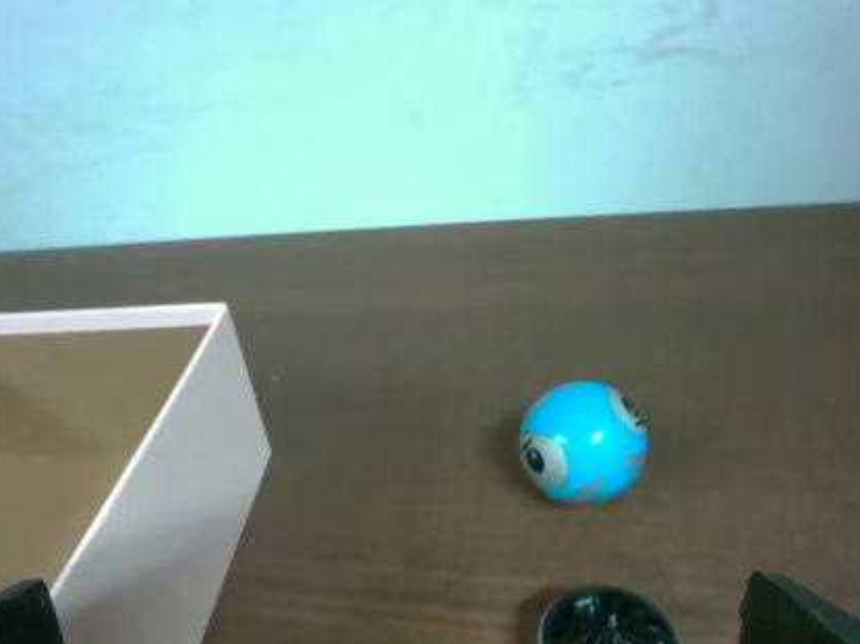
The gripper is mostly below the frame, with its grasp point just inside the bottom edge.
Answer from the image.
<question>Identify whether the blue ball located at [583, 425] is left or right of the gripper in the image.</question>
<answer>right</answer>
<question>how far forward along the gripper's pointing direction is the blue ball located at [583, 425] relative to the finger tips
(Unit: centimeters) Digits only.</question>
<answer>20.0</answer>
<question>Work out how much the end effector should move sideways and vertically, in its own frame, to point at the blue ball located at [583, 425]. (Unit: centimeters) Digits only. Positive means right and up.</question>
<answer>[9.1, -8.0]</answer>
